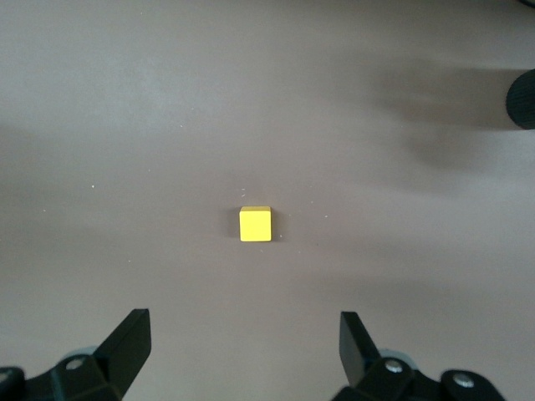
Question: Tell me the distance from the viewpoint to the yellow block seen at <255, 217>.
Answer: About 20.6 in

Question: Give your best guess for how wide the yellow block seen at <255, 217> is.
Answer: About 1.9 in

